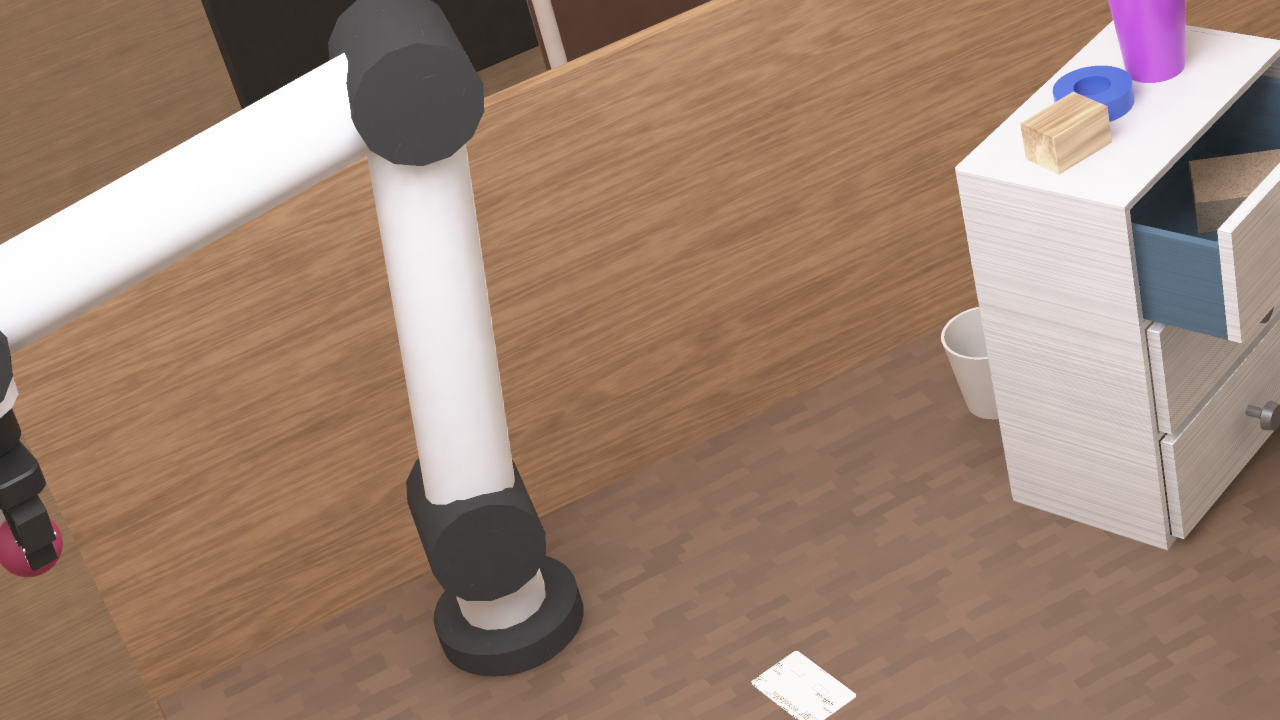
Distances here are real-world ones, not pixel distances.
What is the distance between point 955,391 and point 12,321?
95.3cm

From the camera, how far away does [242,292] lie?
2.348m

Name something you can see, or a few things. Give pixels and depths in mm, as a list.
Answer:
- card (803, 688): 2017 mm

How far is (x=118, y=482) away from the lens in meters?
2.388

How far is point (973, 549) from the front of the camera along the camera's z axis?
211.4 cm

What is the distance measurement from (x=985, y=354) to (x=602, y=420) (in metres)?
0.510

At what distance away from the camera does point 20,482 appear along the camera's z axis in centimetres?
186.8

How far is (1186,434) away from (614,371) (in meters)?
0.777

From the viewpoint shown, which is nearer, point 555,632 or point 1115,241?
point 1115,241

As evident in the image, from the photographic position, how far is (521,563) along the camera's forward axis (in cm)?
206.4

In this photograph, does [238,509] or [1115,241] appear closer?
[1115,241]

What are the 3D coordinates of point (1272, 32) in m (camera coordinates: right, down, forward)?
(0.762, -0.395, 2.773)

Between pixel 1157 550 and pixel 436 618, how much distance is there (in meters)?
0.664

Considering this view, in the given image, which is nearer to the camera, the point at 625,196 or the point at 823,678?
the point at 823,678

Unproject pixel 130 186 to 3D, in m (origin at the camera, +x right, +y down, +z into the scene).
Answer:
(-0.402, -0.137, 1.816)

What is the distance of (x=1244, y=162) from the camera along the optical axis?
2.010 m

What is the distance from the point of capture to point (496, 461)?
2028 millimetres

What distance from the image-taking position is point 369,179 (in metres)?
2.350
